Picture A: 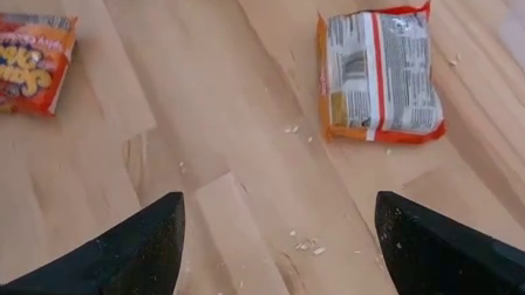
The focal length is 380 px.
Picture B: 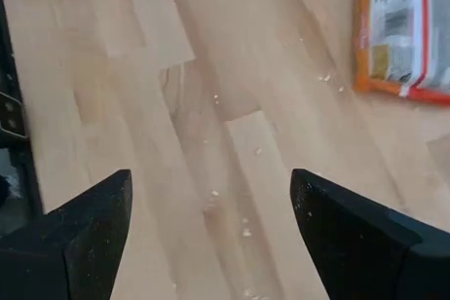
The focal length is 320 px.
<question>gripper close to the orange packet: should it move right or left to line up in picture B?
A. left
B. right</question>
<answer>B</answer>
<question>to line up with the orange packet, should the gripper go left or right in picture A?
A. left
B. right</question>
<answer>B</answer>
